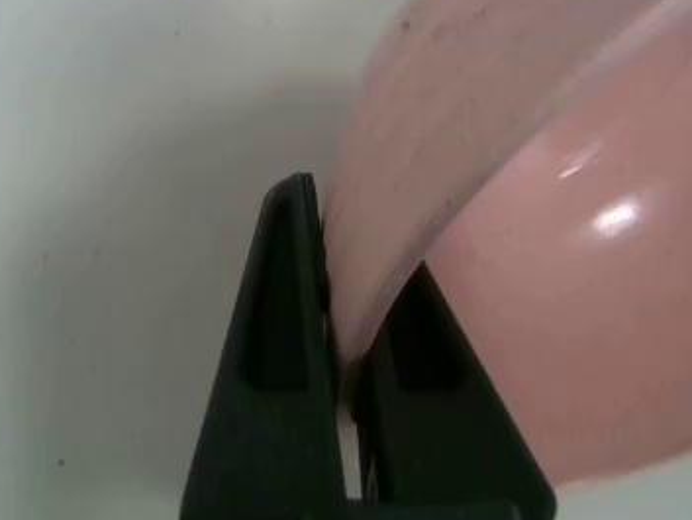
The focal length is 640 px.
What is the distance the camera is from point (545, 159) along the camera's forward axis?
149 millimetres

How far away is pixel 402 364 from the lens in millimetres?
84

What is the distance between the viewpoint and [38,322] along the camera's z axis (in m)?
0.114

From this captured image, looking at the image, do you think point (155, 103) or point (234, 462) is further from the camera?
point (155, 103)

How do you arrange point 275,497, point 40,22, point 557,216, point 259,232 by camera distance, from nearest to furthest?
point 275,497, point 259,232, point 40,22, point 557,216

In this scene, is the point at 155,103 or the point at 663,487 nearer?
the point at 155,103

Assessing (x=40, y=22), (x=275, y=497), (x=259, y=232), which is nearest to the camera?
(x=275, y=497)

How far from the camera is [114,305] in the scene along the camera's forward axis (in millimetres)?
120

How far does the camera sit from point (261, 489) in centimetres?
6.6

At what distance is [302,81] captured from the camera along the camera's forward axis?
0.467 feet

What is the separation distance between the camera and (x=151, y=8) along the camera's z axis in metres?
0.131

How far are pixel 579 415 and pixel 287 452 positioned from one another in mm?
110

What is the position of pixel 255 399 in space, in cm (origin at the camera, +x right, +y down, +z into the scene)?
(-1.0, 1.6, 7.4)

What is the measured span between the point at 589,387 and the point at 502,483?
3.99 inches

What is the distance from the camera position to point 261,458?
2.69 inches

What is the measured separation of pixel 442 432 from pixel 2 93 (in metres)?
0.103

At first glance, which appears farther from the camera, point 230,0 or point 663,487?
point 663,487

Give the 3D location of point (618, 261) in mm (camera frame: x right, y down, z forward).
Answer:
(65, 0, 161)

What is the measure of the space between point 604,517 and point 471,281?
0.082 meters

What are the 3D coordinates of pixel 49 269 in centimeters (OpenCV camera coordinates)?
(-5.6, 0.2, 11.6)

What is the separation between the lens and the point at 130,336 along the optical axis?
0.120 m

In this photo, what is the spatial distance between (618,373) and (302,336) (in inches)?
4.31
